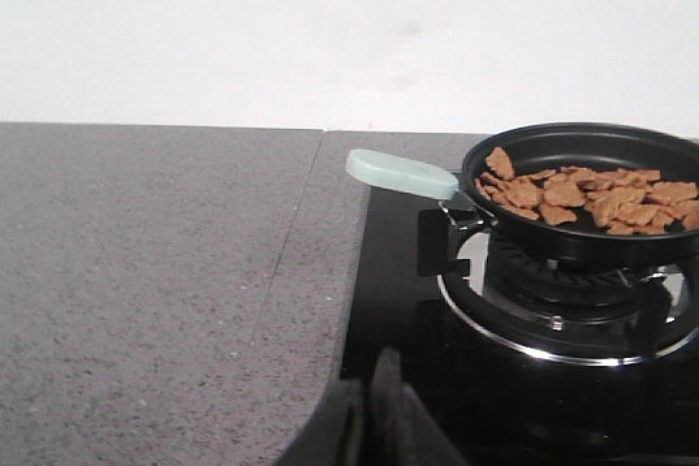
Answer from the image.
Checking: how far is the black frying pan at (605, 181) from the pale-green handle at (401, 175)? A rough figure will do.
Answer: 14 cm.
From the image, estimate how long the pale-green handle at (401, 175) really is. A rough figure will do.
Answer: 6 cm.
